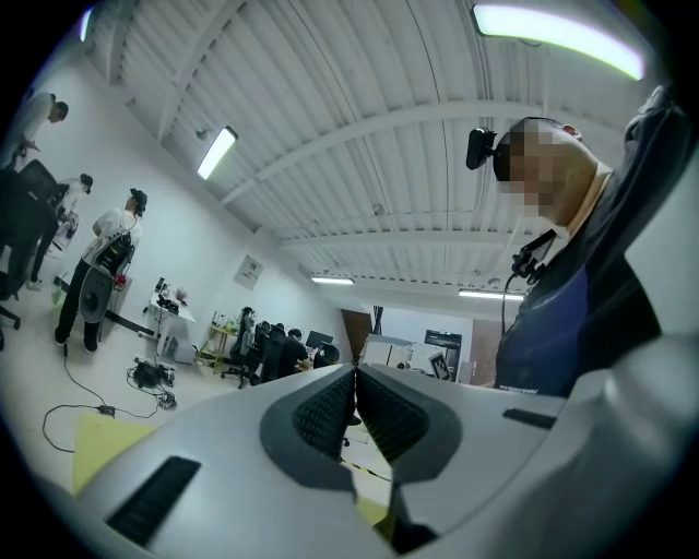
does the spot at x=326, y=183 exceed 3 m in distance from the camera
Answer:
no
How far is the spot at x=480, y=282 from me, looking through this camera? No need to be exact.
Answer:
2.8 m
Distance of the spot at x=326, y=183 relative to the spot at x=431, y=213? No need to be exact.
Answer:
1.5 m
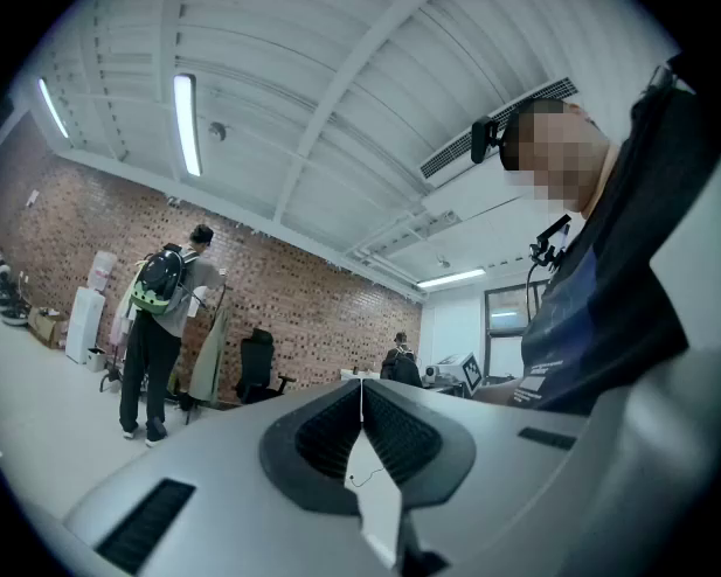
does the spot at x=333, y=303 exceed 4 m in distance from the camera
Answer:
no
How far is the spot at x=234, y=347 from me, looking through this camera? No need to be exact.
Answer:
2.0 m
Distance of the spot at x=333, y=303 relative to the spot at x=251, y=252? No need to be exact.
Answer:
1.5 m
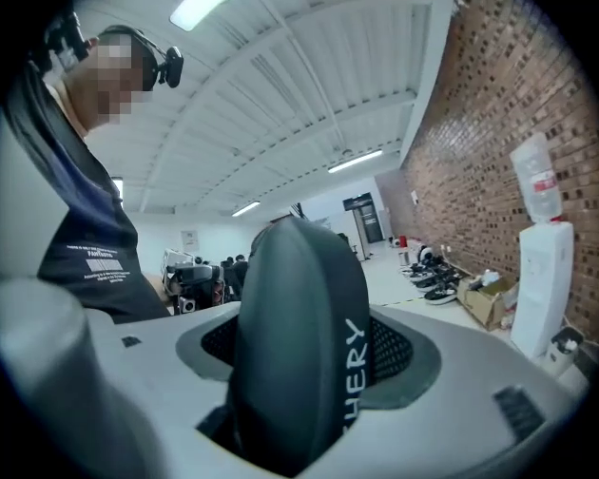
does the spot at x=381, y=172 exceed 2 m in distance from the camera
Answer:
yes
How far is the spot at x=239, y=143 from me, looking through this camera? No need to be exact.
Answer:
2.0 m
Distance of the spot at x=280, y=143 relative to the spot at x=239, y=143? No need to be exact.
Answer:
0.7 m
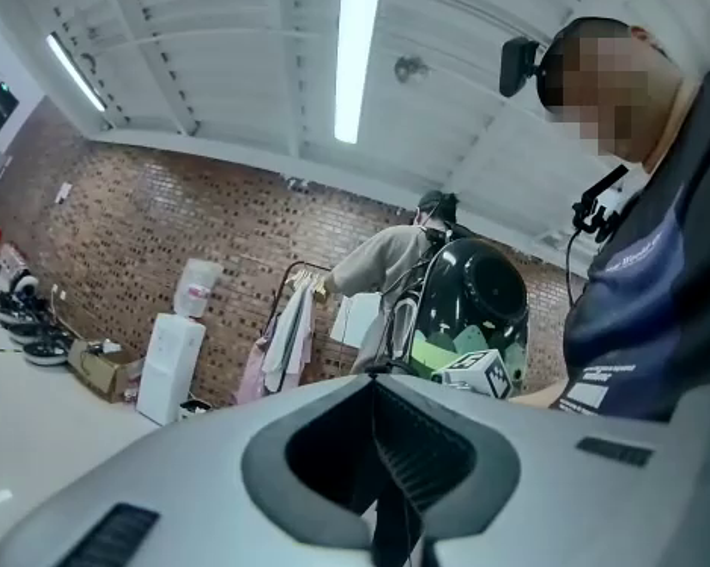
does the spot at x=282, y=229 exceed 5 m in distance from the camera
Answer:
no
How far is the spot at x=200, y=89 from me, looking through this camera? No need to be exact.
Answer:
1.7 m
Distance of the spot at x=173, y=188 relative to the spot at x=283, y=262? No need to be exact.
Answer:
1.6 m
